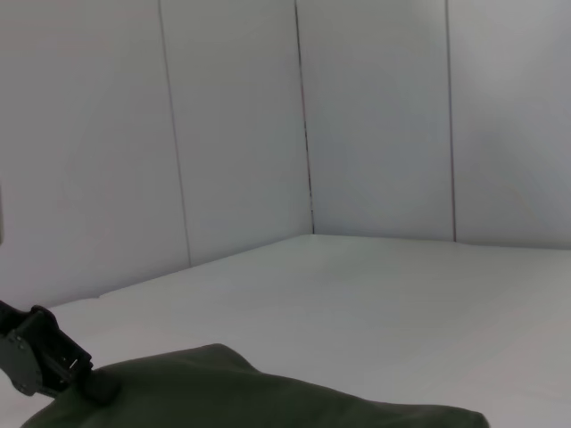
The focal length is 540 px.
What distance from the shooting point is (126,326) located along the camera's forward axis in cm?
74.5

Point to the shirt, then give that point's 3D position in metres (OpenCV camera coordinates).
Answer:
[268, 402], at (-0.018, 0.153, 0.447)

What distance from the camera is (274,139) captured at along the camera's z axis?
4.162 ft

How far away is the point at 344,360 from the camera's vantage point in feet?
1.850

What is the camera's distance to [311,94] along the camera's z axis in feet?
4.256

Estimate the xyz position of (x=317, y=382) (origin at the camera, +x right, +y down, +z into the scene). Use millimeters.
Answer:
(25, 158, 513)

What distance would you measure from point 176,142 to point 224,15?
0.299 m

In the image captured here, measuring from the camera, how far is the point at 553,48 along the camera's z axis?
0.917 meters

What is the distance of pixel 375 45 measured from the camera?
115.5 centimetres

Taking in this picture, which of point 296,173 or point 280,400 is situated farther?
point 296,173

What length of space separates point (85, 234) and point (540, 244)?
809 millimetres

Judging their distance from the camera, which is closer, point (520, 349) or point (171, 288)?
point (520, 349)

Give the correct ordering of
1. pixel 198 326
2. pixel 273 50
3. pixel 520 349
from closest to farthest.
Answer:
pixel 520 349 → pixel 198 326 → pixel 273 50

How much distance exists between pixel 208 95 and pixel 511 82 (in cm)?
58.6

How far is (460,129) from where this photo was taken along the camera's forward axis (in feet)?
3.452

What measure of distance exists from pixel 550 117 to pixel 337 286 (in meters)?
0.474

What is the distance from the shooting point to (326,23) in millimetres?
1235

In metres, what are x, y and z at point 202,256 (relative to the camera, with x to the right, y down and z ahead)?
(-0.186, 0.084, 1.133)
